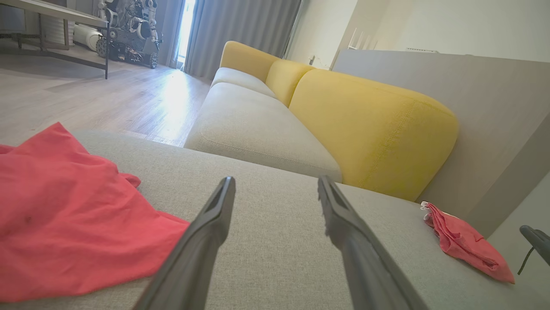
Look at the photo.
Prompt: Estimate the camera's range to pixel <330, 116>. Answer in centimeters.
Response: Approximately 104.8 cm.

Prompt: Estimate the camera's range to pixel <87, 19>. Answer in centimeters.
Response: Approximately 148.8 cm.

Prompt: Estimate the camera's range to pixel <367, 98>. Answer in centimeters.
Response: Approximately 84.0 cm.

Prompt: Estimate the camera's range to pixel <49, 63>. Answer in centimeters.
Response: Approximately 165.4 cm.

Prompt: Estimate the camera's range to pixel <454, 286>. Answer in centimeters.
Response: Approximately 33.3 cm.

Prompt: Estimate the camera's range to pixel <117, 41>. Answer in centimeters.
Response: Approximately 249.1 cm.

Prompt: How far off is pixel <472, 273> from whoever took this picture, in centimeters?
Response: Approximately 38.4 cm.

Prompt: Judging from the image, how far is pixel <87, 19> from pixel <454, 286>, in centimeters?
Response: Approximately 243.7 cm.

